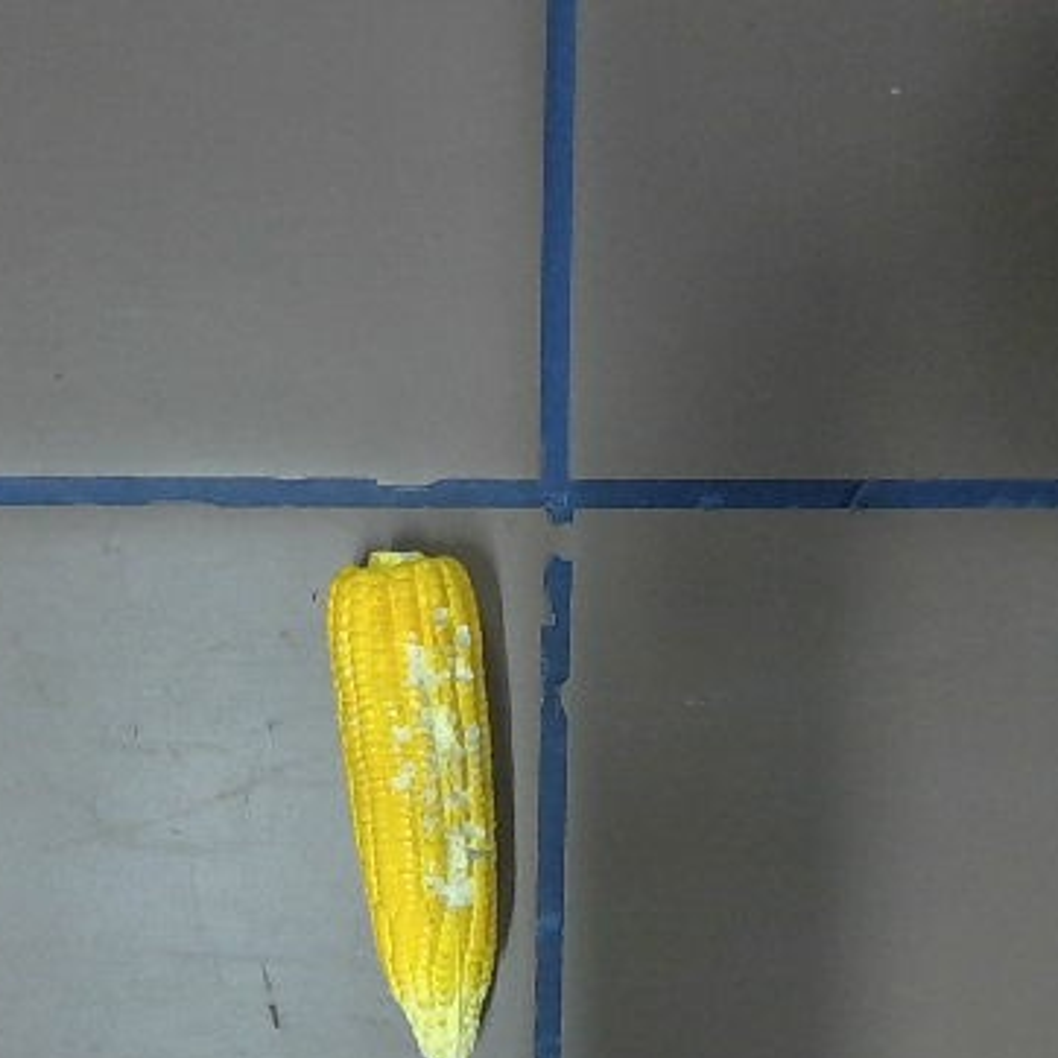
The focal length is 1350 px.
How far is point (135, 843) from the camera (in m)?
0.501
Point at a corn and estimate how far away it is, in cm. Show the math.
Position in the image: (401, 612)
Edges: (352, 820), (491, 805)
Span in pixels = √((491 - 352)² + (820 - 805)²) = 140 px
True span ≈ 4.8 cm
Distance = focal length × true span / span in pixels = 1350 × 4.8 / 140 = 46.3 cm
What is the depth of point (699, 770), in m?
0.487
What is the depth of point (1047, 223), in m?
0.449
